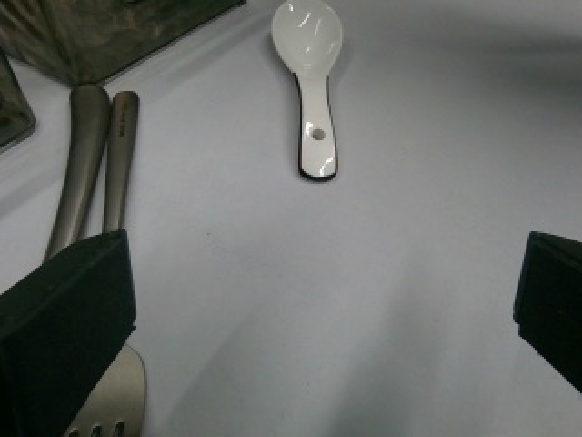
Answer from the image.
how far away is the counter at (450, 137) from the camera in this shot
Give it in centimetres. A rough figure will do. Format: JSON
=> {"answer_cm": 21}
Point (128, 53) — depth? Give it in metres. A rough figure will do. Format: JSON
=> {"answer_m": 0.21}
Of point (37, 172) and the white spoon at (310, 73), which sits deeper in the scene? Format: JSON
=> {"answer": "white spoon at (310, 73)"}
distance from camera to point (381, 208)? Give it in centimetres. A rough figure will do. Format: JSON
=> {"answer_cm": 17}
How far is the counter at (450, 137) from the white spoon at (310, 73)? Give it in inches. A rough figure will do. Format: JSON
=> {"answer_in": 3}
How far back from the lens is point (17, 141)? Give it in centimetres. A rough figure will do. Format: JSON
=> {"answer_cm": 17}
